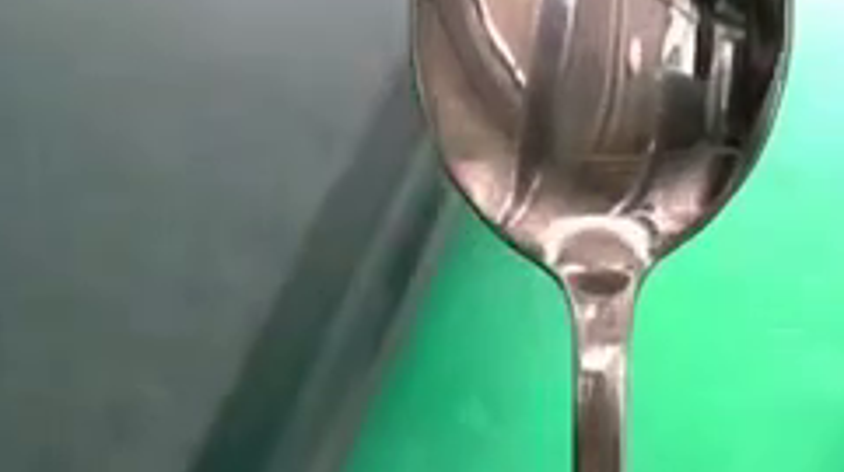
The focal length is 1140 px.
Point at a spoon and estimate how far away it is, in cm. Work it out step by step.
Position in the image: (597, 15)
Edges: (439, 146), (761, 146)
Apparent span = 761 - 439 = 322 px
Real span ≈ 3.3 cm
Distance from the camera = focal length × real span / apparent span = 1140 × 3.3 / 322 = 11.7 cm
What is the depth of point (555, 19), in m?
0.114
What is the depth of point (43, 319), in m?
0.183
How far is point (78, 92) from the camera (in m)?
0.197
